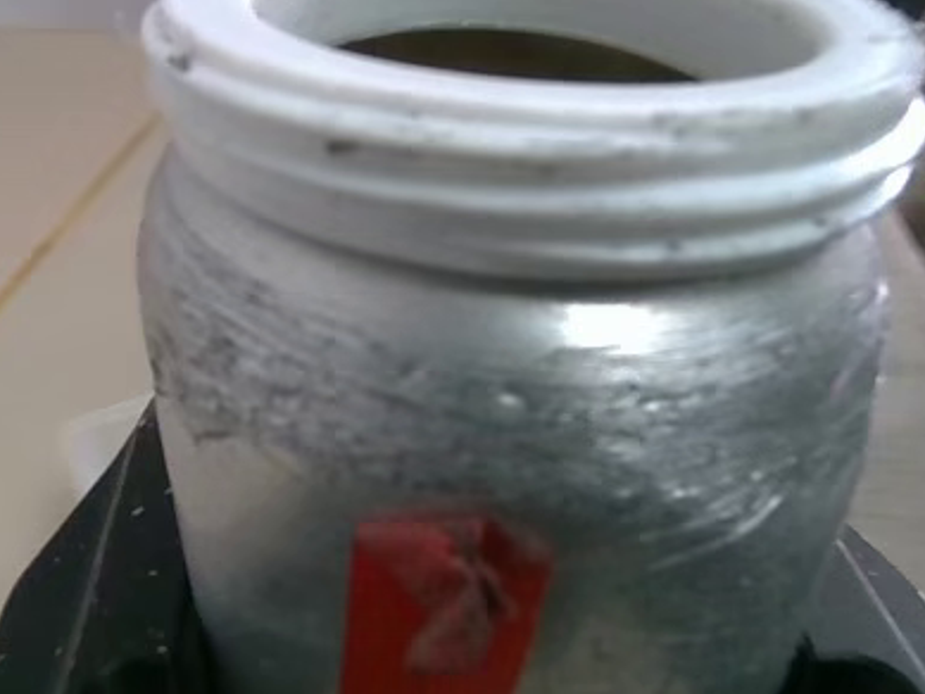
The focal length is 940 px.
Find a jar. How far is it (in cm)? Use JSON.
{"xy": [343, 236], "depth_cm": 5.1}
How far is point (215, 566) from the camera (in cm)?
6.0
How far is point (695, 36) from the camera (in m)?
0.06
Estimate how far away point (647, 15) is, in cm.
6.4
